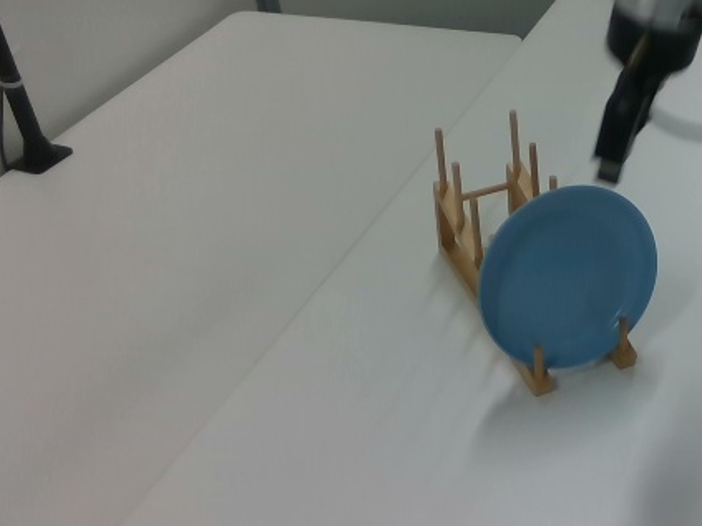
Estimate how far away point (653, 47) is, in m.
0.797
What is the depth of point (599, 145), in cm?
84.0
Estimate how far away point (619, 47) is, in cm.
81.5
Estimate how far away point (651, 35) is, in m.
0.794
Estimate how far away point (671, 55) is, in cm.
80.3
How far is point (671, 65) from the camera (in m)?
0.812
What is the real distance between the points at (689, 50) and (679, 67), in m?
0.015
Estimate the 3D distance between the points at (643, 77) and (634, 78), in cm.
0.7
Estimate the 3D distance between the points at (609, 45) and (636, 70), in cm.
3.2
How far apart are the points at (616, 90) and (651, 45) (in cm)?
6.6
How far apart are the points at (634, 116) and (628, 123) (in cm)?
0.9
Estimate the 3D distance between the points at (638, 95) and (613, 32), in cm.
5.5
